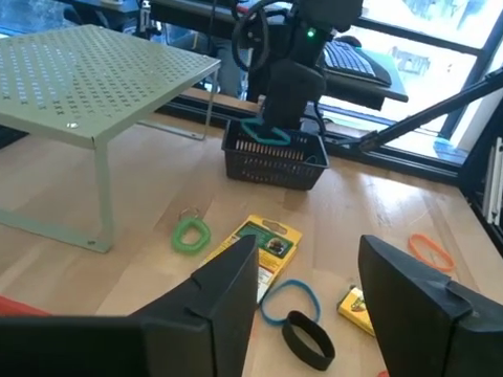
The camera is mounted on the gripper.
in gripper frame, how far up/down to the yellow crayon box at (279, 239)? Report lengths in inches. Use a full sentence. For the arm to point straight at the yellow crayon box at (279, 239), its up/down shift in the gripper's frame is 5 in down.
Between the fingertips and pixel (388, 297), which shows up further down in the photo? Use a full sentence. Pixel (388, 297) is further down in the photo.
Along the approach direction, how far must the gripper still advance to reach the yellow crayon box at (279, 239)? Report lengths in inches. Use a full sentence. Moving straight along its axis, the tool tip reaches the level of the yellow crayon box at (279, 239) after 10 in.
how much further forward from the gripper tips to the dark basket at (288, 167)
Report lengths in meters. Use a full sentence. The axial distance from the jaws to the dark basket at (288, 167) is 0.37 m.
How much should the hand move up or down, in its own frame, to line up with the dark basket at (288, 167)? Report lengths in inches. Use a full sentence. The TCP, moving up or down in the end effector's frame to center on the dark basket at (288, 167), needs to go 3 in down.
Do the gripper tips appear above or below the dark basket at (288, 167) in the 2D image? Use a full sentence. In the 2D image, the gripper tips are below the dark basket at (288, 167).
